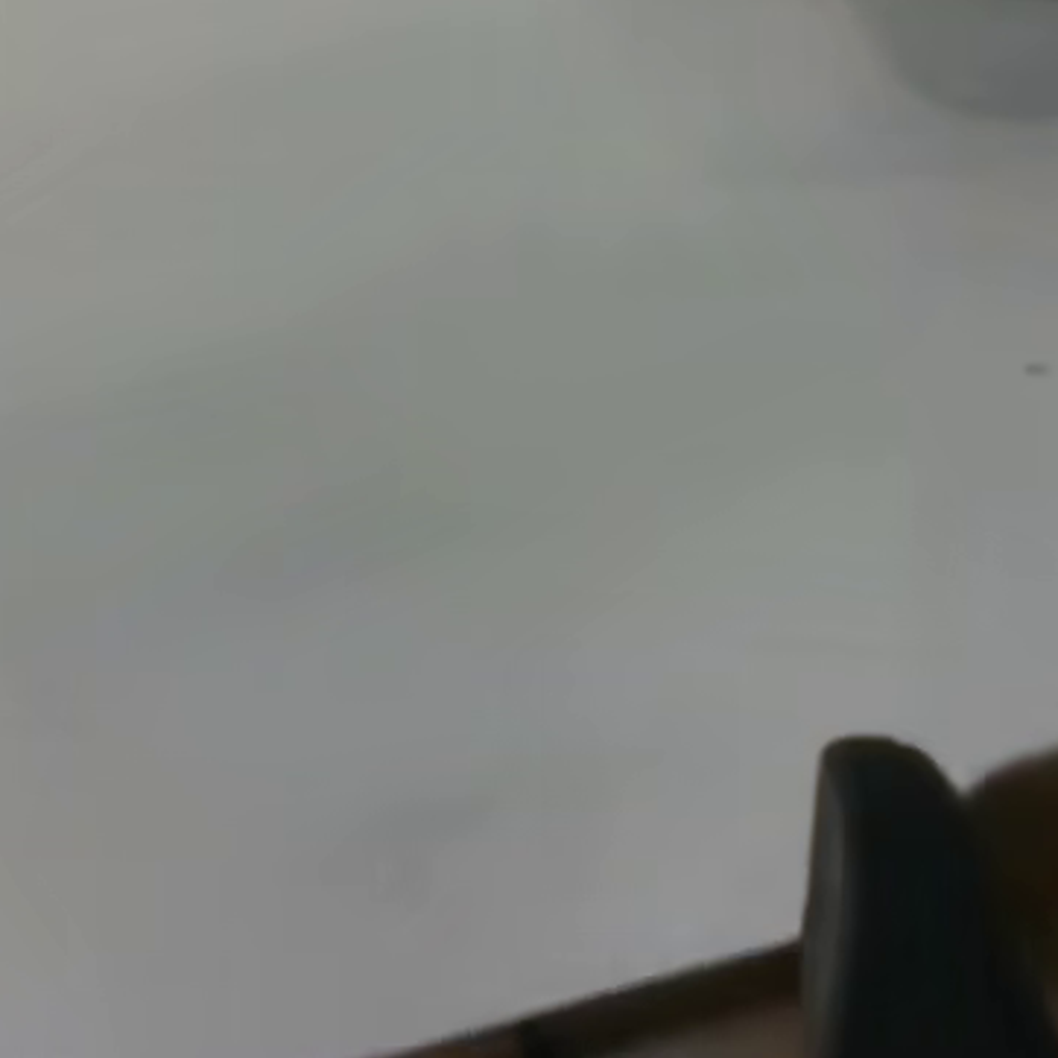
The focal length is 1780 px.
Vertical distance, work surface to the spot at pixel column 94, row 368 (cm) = 0.0
